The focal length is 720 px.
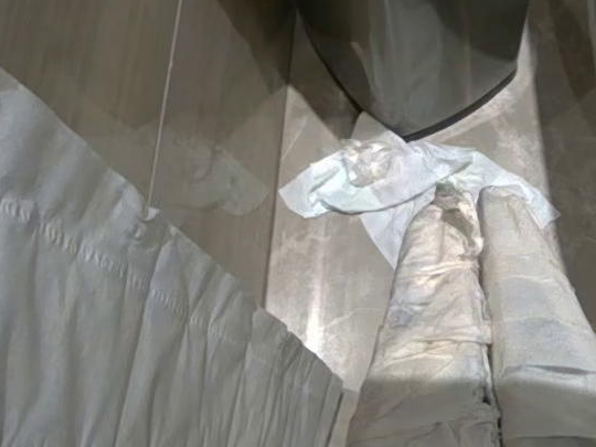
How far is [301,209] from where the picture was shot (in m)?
0.742

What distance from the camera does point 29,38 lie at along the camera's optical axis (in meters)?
0.347

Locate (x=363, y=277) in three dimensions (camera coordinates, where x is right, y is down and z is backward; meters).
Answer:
(0.068, 0.054, -0.709)

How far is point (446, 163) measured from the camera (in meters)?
0.704

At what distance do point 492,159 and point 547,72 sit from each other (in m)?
0.119

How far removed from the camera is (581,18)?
0.750m

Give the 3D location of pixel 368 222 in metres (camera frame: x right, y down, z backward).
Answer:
(0.074, 0.000, -0.723)

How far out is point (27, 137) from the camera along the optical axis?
163mm

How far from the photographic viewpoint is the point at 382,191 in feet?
2.357

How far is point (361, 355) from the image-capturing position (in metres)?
0.684

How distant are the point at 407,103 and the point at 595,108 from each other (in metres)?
0.205

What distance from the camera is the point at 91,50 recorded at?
0.398m

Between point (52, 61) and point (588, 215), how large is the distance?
0.505 meters

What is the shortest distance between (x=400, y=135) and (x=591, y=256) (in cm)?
22.6

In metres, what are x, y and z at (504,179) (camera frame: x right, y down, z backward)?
(0.209, -0.044, -0.699)

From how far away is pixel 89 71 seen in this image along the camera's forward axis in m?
0.397
